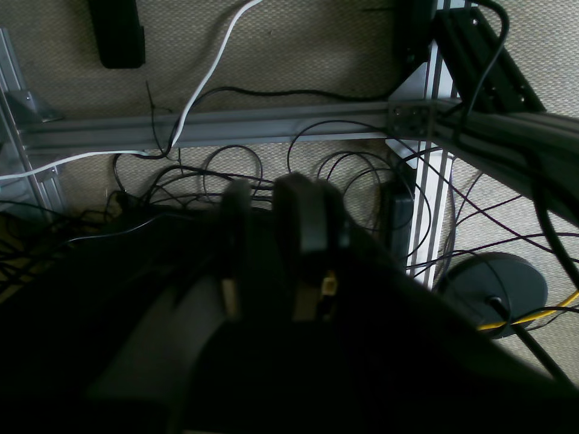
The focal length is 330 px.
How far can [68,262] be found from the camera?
0.49 metres

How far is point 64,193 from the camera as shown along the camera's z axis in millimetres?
752

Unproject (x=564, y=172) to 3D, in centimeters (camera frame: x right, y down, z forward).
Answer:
(21.0, -3.4, 25.7)

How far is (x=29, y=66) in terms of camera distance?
65.3 cm

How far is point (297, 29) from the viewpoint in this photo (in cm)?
59.1

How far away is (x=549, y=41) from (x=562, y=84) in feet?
0.26

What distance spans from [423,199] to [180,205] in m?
0.52

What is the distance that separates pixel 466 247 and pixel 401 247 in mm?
170

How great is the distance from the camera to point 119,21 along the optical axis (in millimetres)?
592

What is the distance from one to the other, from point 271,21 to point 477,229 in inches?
23.24

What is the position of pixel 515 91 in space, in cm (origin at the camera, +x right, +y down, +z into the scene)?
(25.6, -14.3, 38.1)

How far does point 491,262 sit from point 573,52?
41.6 centimetres

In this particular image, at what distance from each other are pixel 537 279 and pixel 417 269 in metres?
0.27

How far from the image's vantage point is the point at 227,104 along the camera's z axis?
0.65m

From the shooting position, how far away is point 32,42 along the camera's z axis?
0.64 meters

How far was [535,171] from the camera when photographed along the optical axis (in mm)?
272

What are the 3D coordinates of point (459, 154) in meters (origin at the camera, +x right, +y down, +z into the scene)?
(0.212, -0.078, 0.417)

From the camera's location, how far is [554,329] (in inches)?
32.03
